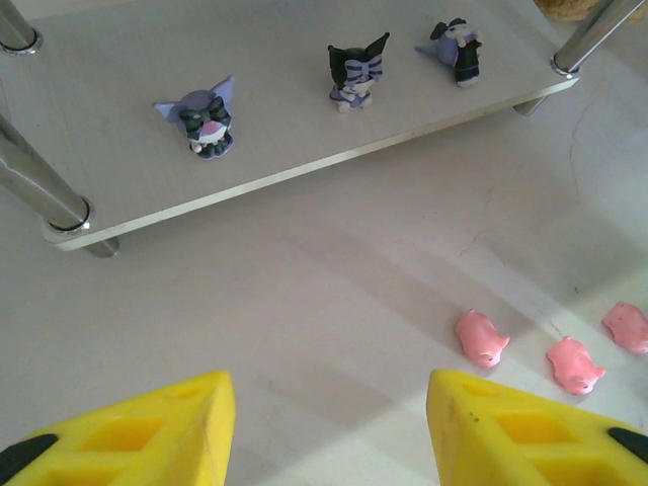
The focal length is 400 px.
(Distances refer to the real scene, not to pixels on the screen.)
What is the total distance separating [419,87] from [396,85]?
0.02m

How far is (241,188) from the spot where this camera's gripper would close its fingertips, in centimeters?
23.4

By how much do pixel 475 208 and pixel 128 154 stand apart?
317 millimetres

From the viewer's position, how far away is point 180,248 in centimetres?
34.1

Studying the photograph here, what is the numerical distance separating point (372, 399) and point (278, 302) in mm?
110

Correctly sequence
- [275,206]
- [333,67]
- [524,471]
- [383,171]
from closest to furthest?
[524,471] < [333,67] < [275,206] < [383,171]

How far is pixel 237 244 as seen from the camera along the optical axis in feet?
1.15

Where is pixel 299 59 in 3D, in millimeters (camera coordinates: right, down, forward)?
(-22, -161, 348)

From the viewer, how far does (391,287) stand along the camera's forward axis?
1.173ft

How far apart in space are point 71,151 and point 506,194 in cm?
39.3

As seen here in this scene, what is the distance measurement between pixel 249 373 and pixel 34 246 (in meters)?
0.20

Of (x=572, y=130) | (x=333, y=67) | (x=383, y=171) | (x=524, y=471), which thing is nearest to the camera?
(x=524, y=471)

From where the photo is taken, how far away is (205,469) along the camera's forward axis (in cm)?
7.3

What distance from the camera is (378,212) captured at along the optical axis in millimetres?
381

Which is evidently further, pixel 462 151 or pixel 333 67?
pixel 462 151

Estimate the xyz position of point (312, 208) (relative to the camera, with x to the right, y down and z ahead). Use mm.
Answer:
(-11, -32, 373)

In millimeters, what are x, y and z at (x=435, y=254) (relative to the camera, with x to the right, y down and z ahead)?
(105, 11, 375)

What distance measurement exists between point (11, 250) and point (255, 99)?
233mm

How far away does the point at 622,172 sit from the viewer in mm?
444

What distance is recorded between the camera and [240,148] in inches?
12.18

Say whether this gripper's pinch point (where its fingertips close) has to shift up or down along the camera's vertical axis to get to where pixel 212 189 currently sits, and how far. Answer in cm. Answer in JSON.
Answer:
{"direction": "up", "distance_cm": 7.4}

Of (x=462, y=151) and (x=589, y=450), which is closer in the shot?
(x=589, y=450)

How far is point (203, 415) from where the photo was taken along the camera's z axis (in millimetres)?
73

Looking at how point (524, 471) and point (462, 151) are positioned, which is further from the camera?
point (462, 151)

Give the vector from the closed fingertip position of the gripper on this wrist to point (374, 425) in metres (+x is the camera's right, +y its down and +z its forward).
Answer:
(0.038, 0.111, 0.223)

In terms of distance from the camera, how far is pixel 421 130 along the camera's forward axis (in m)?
0.35

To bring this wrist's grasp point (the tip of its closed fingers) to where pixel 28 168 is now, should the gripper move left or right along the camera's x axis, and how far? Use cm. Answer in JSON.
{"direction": "left", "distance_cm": 15.8}
